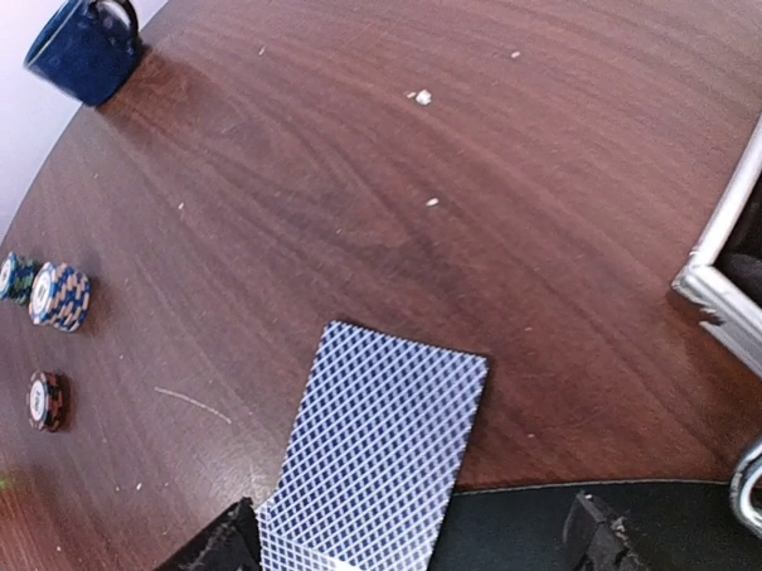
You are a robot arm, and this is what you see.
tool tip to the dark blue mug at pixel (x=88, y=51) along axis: 236 mm
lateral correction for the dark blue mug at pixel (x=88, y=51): 264 mm left
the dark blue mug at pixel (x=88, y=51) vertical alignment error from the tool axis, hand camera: 177 mm up
